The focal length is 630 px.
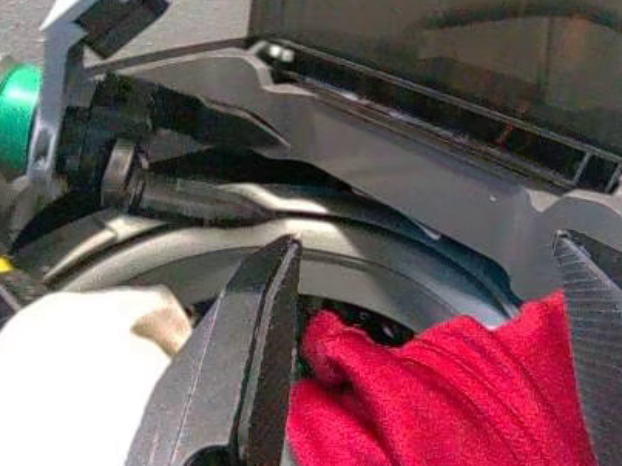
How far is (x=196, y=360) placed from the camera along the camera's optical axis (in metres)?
0.08

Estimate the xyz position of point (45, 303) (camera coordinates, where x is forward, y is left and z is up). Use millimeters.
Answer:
(244, 99, -26)

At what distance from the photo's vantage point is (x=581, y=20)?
1.169 feet

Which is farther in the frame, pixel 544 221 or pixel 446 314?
pixel 446 314

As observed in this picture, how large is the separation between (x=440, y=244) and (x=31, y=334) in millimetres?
351

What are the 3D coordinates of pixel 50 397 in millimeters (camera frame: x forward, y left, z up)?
(202, 79, -49)

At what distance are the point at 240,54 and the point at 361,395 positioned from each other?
1.387 feet

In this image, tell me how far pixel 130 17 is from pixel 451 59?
0.25 meters

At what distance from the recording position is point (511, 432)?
0.18 meters

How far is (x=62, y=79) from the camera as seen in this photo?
27.5cm

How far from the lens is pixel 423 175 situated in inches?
17.67

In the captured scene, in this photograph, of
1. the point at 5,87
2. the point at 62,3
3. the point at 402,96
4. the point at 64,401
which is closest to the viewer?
the point at 64,401

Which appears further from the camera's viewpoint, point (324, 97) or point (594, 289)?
point (324, 97)

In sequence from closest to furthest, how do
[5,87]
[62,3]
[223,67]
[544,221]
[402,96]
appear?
[62,3]
[5,87]
[544,221]
[402,96]
[223,67]

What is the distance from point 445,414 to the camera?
0.18m

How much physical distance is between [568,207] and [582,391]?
27.5 cm

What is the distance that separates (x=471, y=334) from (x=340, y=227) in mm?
364

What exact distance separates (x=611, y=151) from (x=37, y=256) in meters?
0.41

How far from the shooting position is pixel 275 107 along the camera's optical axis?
0.53 metres

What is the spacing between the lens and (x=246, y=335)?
0.08 metres

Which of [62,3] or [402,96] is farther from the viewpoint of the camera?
[402,96]

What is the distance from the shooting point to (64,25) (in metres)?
0.25

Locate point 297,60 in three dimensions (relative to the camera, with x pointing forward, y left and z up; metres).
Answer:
(0.532, 0.012, 0.150)
